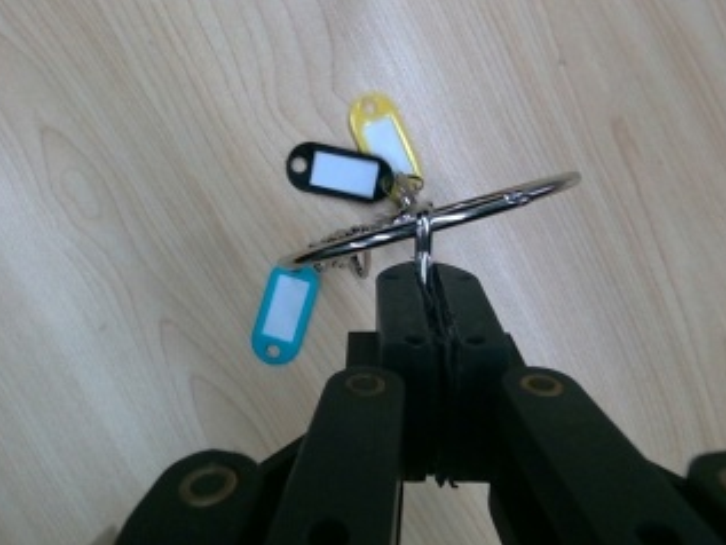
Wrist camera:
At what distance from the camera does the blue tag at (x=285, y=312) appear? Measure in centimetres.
Close to 21.6 centimetres.
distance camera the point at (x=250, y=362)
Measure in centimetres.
I'd say 22.5 centimetres.
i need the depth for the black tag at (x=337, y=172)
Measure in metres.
It's about 0.216 metres away.
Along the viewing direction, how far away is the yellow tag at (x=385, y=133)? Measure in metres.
0.220 metres, roughly.
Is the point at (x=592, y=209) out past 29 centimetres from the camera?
No.
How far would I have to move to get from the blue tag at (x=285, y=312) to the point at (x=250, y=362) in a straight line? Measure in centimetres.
roughly 3.0 centimetres
